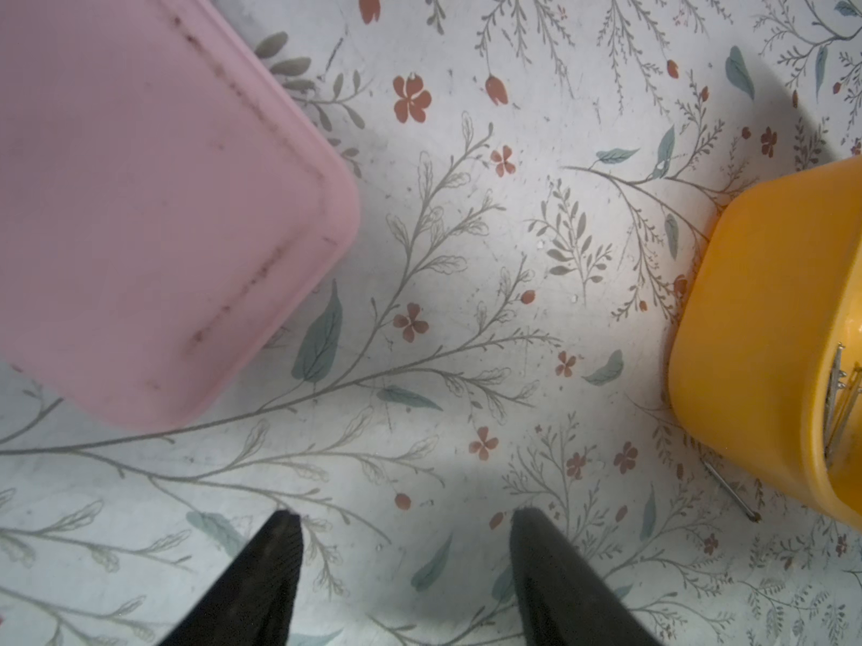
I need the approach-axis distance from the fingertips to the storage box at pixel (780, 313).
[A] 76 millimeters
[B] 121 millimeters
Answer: A
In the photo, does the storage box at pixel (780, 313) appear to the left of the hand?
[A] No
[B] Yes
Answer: A
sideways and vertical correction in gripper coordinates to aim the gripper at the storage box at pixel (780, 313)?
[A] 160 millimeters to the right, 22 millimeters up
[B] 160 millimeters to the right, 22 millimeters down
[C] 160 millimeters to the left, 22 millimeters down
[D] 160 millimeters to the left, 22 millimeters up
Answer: A
